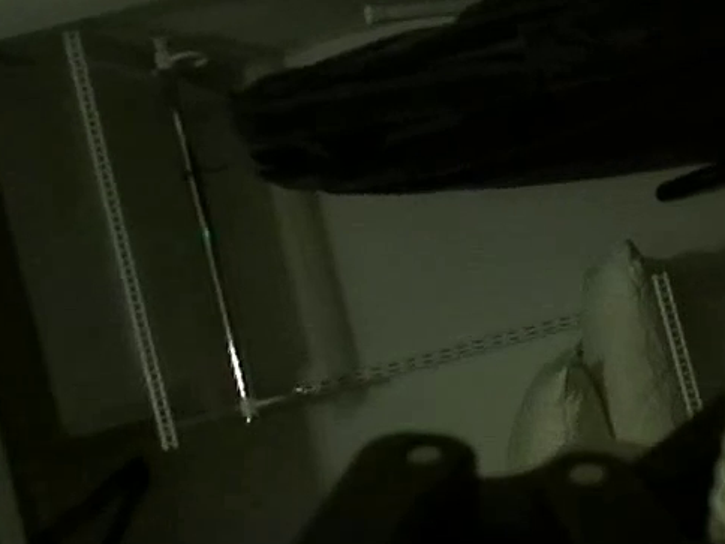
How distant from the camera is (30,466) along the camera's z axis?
5.248 feet

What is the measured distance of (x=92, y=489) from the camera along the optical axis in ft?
5.56

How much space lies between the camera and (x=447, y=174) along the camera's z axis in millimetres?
1646

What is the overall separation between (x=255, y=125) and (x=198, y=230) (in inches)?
10.15

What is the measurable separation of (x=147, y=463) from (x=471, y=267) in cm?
60.3

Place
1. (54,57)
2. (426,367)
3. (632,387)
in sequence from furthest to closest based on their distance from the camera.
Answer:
1. (426,367)
2. (54,57)
3. (632,387)

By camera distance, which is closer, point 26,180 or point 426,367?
point 26,180

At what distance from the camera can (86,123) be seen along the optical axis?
5.220 feet

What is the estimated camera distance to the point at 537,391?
150.1 cm

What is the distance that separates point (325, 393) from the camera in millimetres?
1870

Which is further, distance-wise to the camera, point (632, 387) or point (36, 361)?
point (36, 361)

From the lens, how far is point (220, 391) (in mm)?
1702

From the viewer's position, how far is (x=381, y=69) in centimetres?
142.9

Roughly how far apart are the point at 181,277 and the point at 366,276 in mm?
331

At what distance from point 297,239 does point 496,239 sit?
13.07 inches

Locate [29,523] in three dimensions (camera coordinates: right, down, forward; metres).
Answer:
(-0.432, 0.337, 1.582)

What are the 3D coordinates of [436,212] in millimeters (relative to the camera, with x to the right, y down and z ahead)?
(126, -100, 1844)

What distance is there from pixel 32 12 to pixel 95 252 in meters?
0.35

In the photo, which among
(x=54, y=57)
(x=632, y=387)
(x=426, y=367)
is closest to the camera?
(x=632, y=387)

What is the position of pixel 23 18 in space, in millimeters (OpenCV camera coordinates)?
(-390, -299, 1418)

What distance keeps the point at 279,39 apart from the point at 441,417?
2.153 feet

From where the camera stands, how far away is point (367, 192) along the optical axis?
1.73m

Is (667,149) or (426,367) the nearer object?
(667,149)
